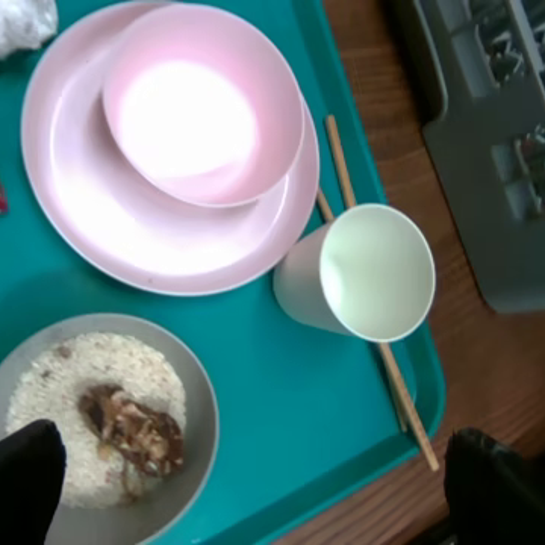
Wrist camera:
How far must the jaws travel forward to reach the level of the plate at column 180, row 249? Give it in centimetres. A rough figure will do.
22 centimetres.
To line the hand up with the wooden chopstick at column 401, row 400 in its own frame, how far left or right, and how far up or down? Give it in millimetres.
Right by 104 millimetres and down by 166 millimetres.
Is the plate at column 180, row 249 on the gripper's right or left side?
Left.
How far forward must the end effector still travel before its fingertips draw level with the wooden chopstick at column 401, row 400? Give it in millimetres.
207 millimetres.
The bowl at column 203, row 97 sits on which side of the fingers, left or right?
Left.
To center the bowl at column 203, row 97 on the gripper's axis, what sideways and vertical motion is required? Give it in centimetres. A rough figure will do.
Left by 4 centimetres and up by 3 centimetres.
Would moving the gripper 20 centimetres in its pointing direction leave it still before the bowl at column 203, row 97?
Yes.
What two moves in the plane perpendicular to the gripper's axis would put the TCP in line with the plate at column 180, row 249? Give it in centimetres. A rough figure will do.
Left by 5 centimetres and down by 5 centimetres.
